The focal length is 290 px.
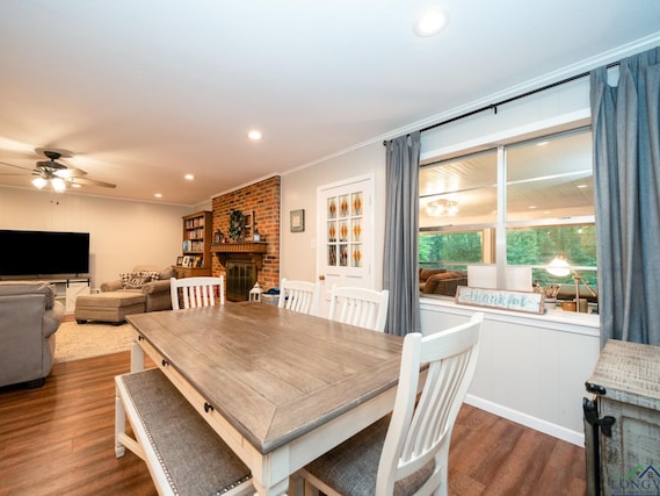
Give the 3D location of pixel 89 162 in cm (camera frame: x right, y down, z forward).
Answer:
(-324, -115, 373)

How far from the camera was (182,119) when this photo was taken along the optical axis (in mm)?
2577

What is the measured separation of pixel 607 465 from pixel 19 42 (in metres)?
3.35

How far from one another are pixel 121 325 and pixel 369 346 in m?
4.60

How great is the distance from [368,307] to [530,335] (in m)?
1.22

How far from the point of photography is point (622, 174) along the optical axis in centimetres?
171

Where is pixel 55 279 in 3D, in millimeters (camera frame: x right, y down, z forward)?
(-5409, 616, 5414)

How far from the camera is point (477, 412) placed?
7.31 ft

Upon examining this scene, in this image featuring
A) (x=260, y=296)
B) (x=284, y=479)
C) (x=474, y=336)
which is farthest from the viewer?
(x=260, y=296)

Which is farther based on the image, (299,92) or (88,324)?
(88,324)

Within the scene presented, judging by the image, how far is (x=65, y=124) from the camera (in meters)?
2.62

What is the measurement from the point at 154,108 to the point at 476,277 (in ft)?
10.1

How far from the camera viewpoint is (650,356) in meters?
1.22

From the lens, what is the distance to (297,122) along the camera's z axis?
2687mm

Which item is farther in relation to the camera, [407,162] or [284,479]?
[407,162]

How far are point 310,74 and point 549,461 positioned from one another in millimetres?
2810

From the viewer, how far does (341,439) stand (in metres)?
0.87

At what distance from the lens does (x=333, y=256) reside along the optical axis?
11.7 ft

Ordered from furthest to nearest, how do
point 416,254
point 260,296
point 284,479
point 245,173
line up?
point 245,173, point 260,296, point 416,254, point 284,479

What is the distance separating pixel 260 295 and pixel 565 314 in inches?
116

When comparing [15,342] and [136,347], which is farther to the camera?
[15,342]

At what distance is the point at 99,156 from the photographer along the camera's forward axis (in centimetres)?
351

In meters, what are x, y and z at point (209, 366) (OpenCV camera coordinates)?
(-0.46, 0.45, 1.07)
